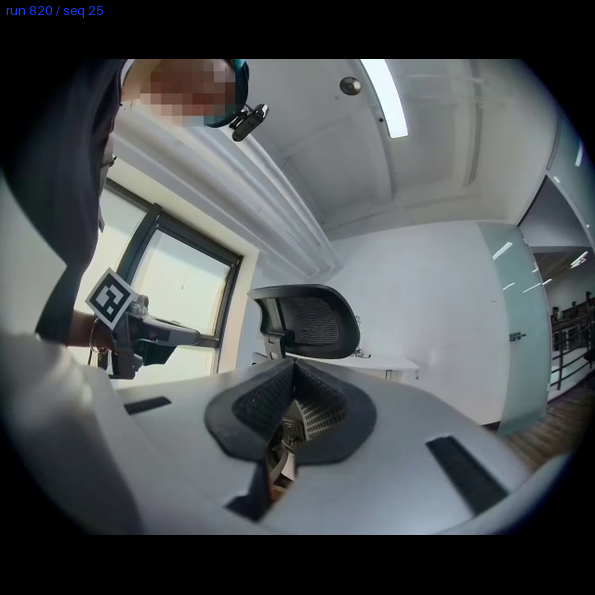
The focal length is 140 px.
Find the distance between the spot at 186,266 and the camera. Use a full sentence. The spot at 186,266 sits 0.99 metres from the camera.
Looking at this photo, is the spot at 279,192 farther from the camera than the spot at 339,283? Nope
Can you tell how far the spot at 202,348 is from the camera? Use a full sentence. Relative to the camera, the spot at 202,348 sits at a depth of 1.03 metres.
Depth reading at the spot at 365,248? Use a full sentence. The spot at 365,248 has a depth from the camera of 1.71 metres.
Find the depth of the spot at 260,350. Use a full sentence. Along the camera's viewing axis, the spot at 260,350 is 1.22 metres out.
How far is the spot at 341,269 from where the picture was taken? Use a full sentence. Looking through the camera, the spot at 341,269 is about 1.82 metres away.
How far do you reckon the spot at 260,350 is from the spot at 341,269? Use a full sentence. As the crow flies, the spot at 260,350 to the spot at 341,269 is 1.39 metres.
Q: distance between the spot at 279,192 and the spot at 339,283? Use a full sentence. The estimated distance from the spot at 339,283 to the spot at 279,192 is 1.25 metres.
